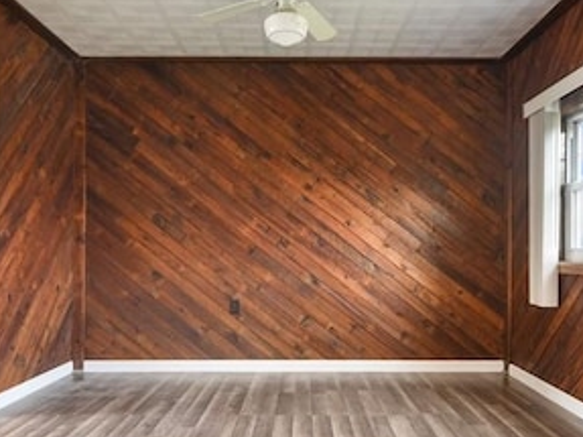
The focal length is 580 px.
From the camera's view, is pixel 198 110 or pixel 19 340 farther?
pixel 198 110

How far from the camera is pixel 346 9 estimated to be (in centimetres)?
409

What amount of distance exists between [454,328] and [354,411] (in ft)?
5.32

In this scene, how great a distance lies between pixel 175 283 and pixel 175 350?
59cm

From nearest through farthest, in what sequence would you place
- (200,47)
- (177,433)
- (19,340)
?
(177,433) → (19,340) → (200,47)

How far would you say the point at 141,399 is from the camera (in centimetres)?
406

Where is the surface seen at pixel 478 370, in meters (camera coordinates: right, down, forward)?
(1.62, 1.33, 4.90)

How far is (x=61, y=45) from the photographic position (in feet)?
16.1

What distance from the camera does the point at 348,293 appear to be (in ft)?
16.5

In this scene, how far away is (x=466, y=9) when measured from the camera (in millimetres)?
4115

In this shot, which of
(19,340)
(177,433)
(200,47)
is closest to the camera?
(177,433)

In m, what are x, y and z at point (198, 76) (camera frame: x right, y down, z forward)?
(-0.80, -1.20, 5.20)

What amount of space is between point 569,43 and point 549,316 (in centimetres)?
186

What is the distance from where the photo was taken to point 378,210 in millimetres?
5065

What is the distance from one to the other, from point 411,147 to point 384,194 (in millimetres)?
462

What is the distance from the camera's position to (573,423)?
11.2ft

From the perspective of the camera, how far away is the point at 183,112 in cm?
519

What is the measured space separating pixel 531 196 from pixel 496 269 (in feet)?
2.86

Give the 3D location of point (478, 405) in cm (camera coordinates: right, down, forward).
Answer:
(128, 128, 385)

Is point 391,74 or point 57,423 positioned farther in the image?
point 391,74

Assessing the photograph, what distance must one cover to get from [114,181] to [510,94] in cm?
346

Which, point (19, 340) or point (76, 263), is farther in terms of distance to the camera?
point (76, 263)

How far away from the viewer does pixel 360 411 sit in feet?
12.2
